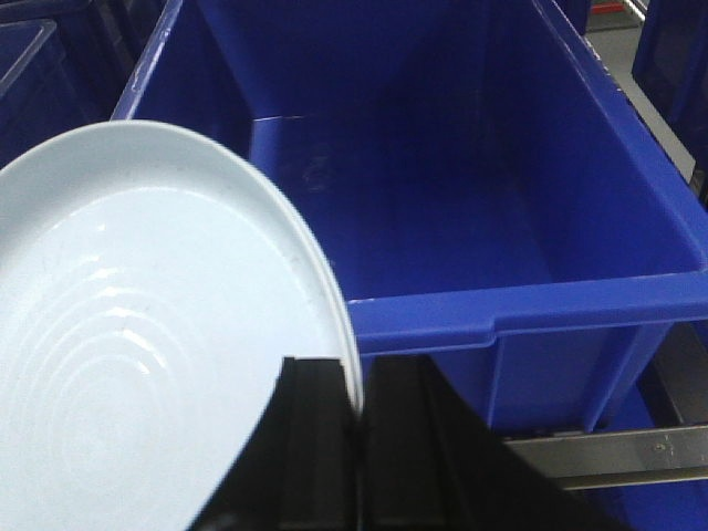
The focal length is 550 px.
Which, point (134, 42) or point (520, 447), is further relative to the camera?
point (134, 42)

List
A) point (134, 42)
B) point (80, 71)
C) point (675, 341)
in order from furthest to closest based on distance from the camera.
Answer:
point (134, 42) → point (80, 71) → point (675, 341)

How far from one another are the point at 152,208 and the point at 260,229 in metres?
0.035

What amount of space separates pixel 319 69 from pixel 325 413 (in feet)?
2.047

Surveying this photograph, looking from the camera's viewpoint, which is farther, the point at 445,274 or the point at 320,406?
the point at 445,274

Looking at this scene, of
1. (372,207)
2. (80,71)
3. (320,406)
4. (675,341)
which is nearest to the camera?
(320,406)

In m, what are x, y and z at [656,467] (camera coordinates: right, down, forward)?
(0.208, 0.152, 0.380)

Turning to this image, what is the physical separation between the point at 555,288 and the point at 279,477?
0.213m

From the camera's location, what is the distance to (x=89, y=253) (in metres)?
0.164

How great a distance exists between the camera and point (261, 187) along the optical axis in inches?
5.04

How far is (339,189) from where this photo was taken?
23.38 inches

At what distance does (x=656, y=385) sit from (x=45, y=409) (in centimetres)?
38.4

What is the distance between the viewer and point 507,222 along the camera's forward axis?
1.704 ft

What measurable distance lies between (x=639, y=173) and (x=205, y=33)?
0.487m

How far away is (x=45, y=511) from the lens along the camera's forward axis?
152mm

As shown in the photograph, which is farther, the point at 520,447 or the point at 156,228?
the point at 520,447

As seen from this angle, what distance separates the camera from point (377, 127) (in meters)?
0.668

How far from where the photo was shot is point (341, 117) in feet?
2.273

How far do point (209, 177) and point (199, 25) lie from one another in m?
0.526

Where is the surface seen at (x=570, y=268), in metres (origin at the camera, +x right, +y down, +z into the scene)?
(0.167, 0.016, 0.425)

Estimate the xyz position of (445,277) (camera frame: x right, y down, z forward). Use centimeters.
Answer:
(8.2, 2.7, 48.8)

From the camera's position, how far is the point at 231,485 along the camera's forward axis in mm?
77

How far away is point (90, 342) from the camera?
0.160 metres
